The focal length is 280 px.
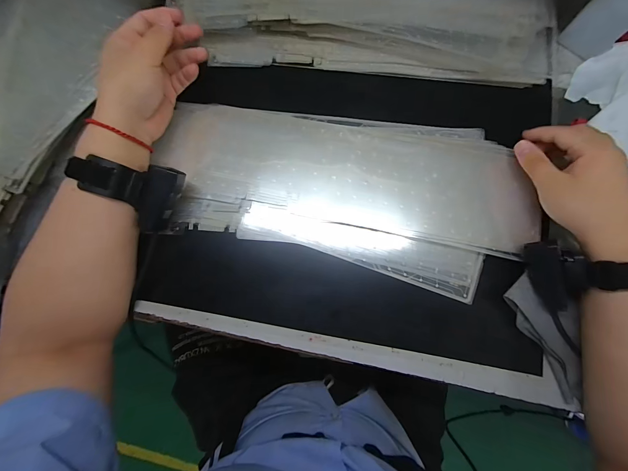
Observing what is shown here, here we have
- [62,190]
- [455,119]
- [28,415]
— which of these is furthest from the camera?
[455,119]

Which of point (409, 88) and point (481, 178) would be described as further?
point (409, 88)

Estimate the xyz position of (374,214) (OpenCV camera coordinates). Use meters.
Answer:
(0.071, -0.025, 0.333)

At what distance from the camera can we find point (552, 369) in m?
0.305

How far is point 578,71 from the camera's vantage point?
0.367m

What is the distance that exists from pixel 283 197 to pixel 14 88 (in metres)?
0.323

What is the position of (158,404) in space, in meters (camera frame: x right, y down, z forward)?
(-0.338, 0.367, 0.614)

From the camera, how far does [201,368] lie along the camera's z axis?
0.550m

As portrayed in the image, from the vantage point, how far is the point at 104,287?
0.306m

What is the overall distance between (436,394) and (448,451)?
10.9 centimetres

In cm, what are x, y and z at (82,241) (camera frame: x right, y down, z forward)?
(-24.1, 0.6, 29.4)

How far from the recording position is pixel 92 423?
240 millimetres

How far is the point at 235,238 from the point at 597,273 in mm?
375

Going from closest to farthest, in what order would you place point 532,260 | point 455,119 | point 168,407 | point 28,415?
point 28,415, point 532,260, point 455,119, point 168,407

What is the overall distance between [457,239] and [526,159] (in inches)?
4.44

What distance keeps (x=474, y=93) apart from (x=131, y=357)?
808 millimetres

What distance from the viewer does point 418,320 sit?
32.7 cm

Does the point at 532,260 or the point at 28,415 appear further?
the point at 532,260

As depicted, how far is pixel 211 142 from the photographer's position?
357mm

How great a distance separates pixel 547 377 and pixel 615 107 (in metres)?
0.324

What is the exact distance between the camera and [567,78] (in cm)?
36.9

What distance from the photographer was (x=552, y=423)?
0.531 meters

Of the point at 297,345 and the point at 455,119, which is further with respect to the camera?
the point at 455,119
